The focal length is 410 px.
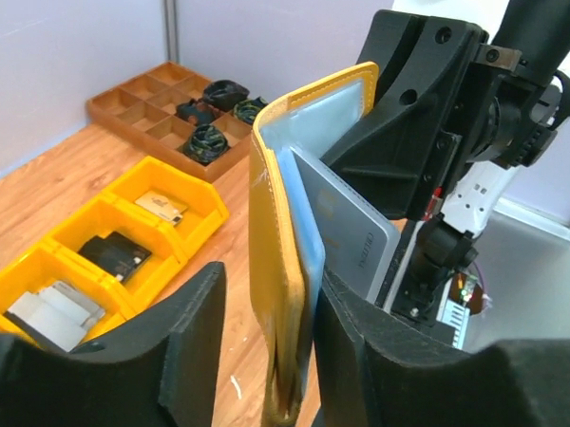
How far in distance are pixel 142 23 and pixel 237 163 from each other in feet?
1.37

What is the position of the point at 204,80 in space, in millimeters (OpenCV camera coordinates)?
(-198, -327, 998)

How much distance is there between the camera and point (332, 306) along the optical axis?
101mm

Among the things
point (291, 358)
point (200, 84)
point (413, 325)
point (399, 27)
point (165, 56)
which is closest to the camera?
point (291, 358)

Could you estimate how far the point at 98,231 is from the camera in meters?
0.68

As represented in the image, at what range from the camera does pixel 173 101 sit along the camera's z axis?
95.2cm

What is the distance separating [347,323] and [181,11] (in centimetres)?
106.7

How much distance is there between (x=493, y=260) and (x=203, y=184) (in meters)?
0.56

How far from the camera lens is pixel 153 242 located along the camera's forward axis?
65.1 centimetres

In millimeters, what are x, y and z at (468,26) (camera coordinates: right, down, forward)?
(82, -84, 186)

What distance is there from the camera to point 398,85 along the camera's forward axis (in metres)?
0.20

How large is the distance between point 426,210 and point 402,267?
53.3 cm

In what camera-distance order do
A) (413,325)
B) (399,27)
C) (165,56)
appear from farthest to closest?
(165,56)
(413,325)
(399,27)

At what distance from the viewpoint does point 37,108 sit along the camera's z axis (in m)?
0.78

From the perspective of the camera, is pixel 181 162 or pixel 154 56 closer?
pixel 181 162

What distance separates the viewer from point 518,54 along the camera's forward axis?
19.2 cm

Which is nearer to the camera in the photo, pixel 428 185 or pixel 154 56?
pixel 428 185

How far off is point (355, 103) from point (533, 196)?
83.8cm

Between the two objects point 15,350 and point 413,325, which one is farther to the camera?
point 413,325

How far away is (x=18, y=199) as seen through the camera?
72.3 centimetres

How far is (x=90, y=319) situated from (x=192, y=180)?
27.5 centimetres

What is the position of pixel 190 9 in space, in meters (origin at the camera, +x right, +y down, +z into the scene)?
(-0.227, -0.488, 0.970)

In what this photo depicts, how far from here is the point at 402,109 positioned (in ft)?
0.63
